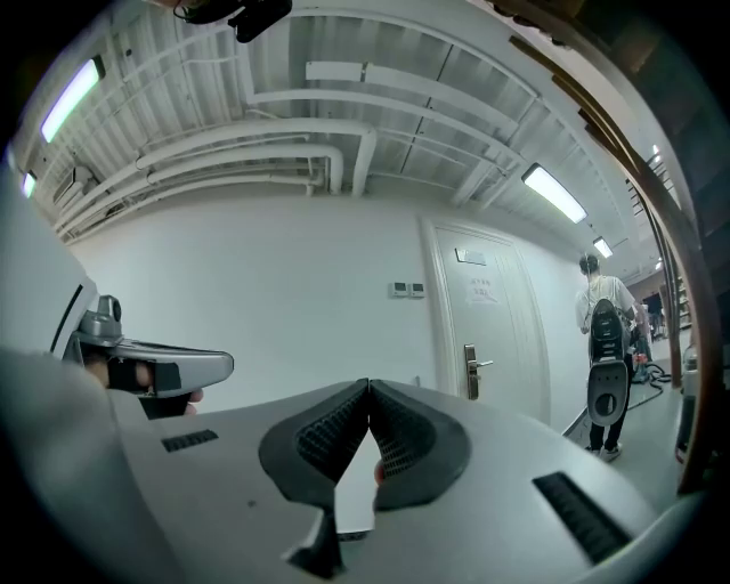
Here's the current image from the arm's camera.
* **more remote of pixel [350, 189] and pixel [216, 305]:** pixel [350, 189]
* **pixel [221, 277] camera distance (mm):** 810
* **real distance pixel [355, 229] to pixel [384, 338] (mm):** 704
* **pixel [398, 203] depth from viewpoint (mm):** 1265
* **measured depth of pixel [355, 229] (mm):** 1089
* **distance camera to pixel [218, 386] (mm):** 633
